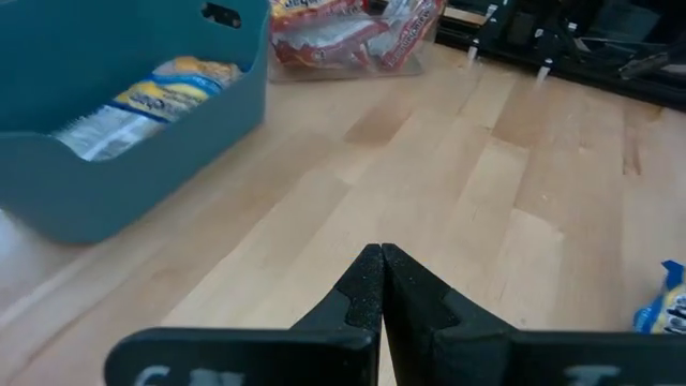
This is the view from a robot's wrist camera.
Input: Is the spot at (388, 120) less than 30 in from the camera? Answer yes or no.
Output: yes
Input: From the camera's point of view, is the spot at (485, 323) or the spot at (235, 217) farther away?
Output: the spot at (235, 217)
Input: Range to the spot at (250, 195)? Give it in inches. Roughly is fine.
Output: about 13 in
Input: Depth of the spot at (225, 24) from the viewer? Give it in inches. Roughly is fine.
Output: about 15 in
